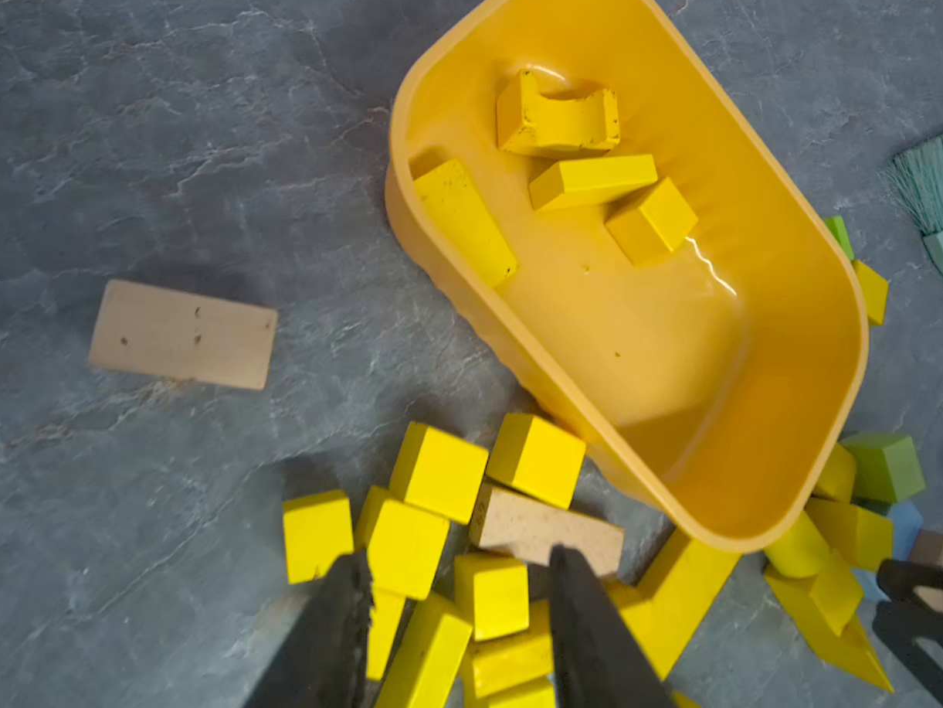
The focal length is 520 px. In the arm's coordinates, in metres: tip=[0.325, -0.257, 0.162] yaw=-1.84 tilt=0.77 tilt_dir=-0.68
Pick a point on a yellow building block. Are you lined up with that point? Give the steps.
Yellow building block: at (537, 454)
Spot straight below the gripper: (335, 489)
Gap right in the image ≈ 0.085 m
Gap up in the image ≈ 0.012 m
Image right, in the arm's axes = (cos(yaw), sin(yaw)) = (cos(-1.84), sin(-1.84)) = (-0.266, -0.964)
Image up, in the arm's axes = (-sin(yaw), cos(yaw)) = (0.964, -0.266)
Move = gap right · image right + gap up · image up = 0.085 · (-0.266, -0.964) + 0.012 · (0.964, -0.266) = (-0.011, -0.085) m
Goal = tip + move = (0.325, -0.257) + (-0.011, -0.085) = (0.314, -0.342) m
Distance to move = √((-0.011)² + (-0.085)²) = 0.086 m
Lined up (within 0.02 m)? 0.086 ≥ 0.02, so no
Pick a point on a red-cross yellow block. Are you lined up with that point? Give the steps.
Red-cross yellow block: at (315, 518)
Spot straight below the gripper: (335, 489)
Gap right in the image ≈ -0.008 m
Gap up in the image ≈ -0.008 m
Image right, in the arm's axes = (cos(yaw), sin(yaw)) = (cos(-1.84), sin(-1.84)) = (-0.266, -0.964)
Image up, in the arm's axes = (-sin(yaw), cos(yaw)) = (0.964, -0.266)
Move = gap right · image right + gap up · image up = -0.008 · (-0.266, -0.964) + (-0.008) · (0.964, -0.266) = (-0.006, 0.010) m
Goal = tip + move = (0.325, -0.257) + (-0.006, 0.010) = (0.319, -0.247) m
Distance to move = √((-0.006)² + 0.010²) = 0.012 m
Lined up (within 0.02 m)? 0.012 < 0.02, so yes
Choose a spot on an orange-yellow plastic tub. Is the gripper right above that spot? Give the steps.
Orange-yellow plastic tub: at (697, 360)
Spot straight below the gripper: (335, 489)
Gap right in the image ≈ 0.206 m
Gap up in the image ≈ 0.056 m
Image right, in the arm's axes = (cos(yaw), sin(yaw)) = (cos(-1.84), sin(-1.84)) = (-0.266, -0.964)
Image up, in the arm's axes = (-sin(yaw), cos(yaw)) = (0.964, -0.266)
Move = gap right · image right + gap up · image up = 0.206 · (-0.266, -0.964) + 0.056 · (0.964, -0.266) = (-0.001, -0.213) m
Goal = tip + move = (0.325, -0.257) + (-0.001, -0.213) = (0.324, -0.470) m
Distance to move = √((-0.001)² + (-0.213)²) = 0.213 m
Lined up (within 0.02 m)? 0.213 ≥ 0.02, so no
